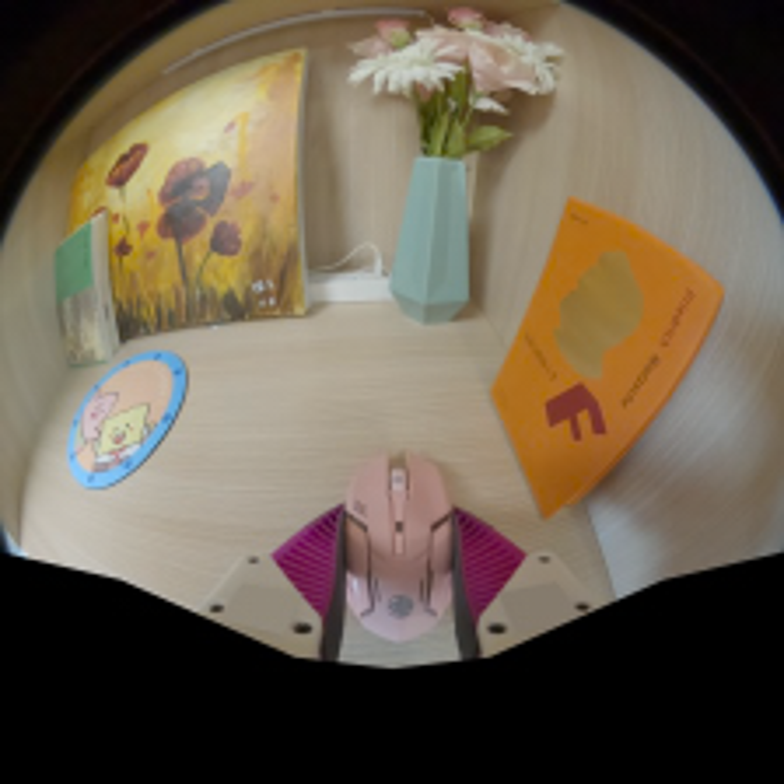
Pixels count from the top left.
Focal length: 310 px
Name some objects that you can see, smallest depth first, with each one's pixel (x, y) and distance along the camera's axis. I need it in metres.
orange book: [617, 316]; 0.126 m
teal vase: [432, 253]; 0.292 m
white power strip: [323, 285]; 0.388 m

